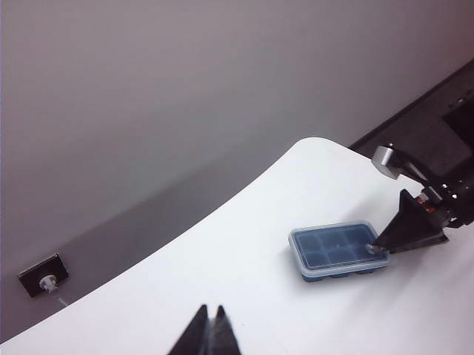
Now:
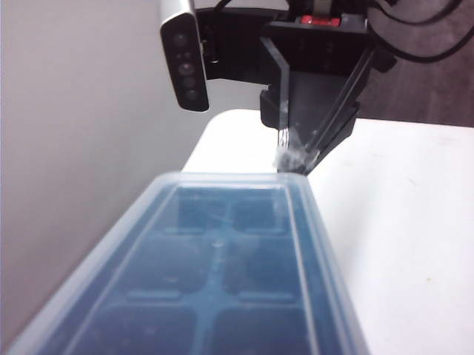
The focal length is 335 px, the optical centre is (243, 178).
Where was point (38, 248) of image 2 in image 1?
[107, 187]
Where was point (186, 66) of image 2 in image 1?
moved
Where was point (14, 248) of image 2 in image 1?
[90, 180]
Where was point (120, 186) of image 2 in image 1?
[190, 162]
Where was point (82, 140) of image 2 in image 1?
[180, 111]
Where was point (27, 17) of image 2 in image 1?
out of view
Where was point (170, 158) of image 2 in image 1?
[240, 156]
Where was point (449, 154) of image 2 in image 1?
out of view
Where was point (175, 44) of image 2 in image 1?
moved
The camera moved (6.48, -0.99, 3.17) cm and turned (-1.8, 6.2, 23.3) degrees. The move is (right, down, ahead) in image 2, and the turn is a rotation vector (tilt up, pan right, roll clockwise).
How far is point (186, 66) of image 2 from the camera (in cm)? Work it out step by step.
Match in image 1: it moved, so can't triangulate
Depth ≈ 19.7 cm
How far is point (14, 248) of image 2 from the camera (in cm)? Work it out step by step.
Match in image 1: (90, 180)
Lens distortion: small
Without the rotation = (90, 180) rotated by (1.8, -6.2, -23.3) degrees = (57, 241)
Disparity in x = 57 - 14 = 43 px
Pixels from centre = 57 - 243 = -186 px
Depth = (focal length · move right - pixels from centre · move ahead) / disparity = (335 · 6.48 - (-186) · 3.17) / 43 = (2170.8 - (-589.62)) / 43 = 2760.42 / 43 = 64.2 cm
